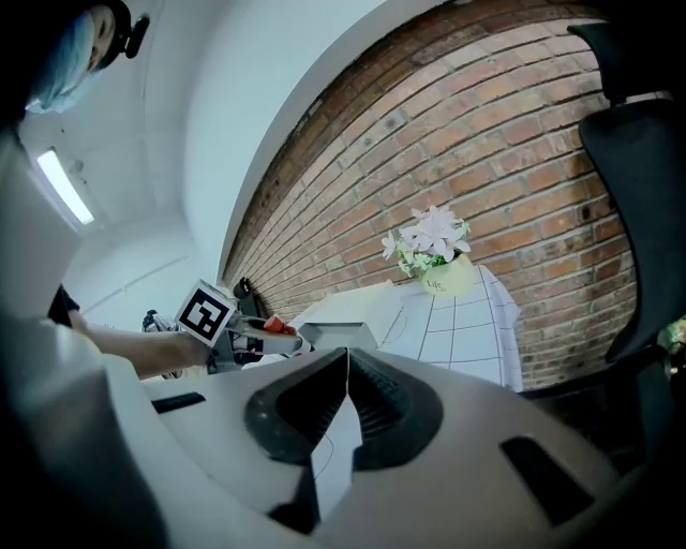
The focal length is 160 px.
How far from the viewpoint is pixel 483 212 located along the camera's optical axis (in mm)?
318

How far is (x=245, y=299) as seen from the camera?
142.1 cm

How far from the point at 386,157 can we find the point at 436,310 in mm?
421

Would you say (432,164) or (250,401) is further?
(432,164)

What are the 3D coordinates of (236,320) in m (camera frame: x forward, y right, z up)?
(0.219, -0.169, -0.075)

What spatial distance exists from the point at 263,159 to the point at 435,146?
2.040 ft

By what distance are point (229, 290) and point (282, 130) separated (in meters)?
2.718

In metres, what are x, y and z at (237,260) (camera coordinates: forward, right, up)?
(1.466, -1.094, 0.120)

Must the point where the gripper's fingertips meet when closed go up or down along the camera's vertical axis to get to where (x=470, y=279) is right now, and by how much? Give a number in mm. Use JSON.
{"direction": "up", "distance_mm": 37}

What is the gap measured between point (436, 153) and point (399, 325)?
0.430 m

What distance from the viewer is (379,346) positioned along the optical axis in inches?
12.02

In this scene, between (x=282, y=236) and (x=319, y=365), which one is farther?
(x=282, y=236)

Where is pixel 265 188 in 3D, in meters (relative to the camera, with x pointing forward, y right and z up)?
(0.750, -0.422, 0.441)

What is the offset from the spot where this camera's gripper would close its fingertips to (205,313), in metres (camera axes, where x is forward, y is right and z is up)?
(0.062, -0.174, -0.001)

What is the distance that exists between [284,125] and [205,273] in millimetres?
3007

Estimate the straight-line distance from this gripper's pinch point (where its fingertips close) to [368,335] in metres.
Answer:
0.206

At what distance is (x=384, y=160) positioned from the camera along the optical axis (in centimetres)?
40.3

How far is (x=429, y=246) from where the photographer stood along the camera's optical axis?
0.279 meters

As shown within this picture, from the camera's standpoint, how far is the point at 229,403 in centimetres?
4.0

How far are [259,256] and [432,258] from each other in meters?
1.144

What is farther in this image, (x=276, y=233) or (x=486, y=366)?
(x=276, y=233)

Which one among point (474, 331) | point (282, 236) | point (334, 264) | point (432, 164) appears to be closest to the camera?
point (474, 331)

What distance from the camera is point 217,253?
4.448 feet

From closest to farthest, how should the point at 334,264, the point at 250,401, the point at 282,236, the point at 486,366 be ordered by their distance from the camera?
1. the point at 250,401
2. the point at 486,366
3. the point at 334,264
4. the point at 282,236

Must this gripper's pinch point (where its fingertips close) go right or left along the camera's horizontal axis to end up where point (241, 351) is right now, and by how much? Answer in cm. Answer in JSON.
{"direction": "left", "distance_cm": 15.1}

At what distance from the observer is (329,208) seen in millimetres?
583

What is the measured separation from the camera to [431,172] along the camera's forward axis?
350 millimetres
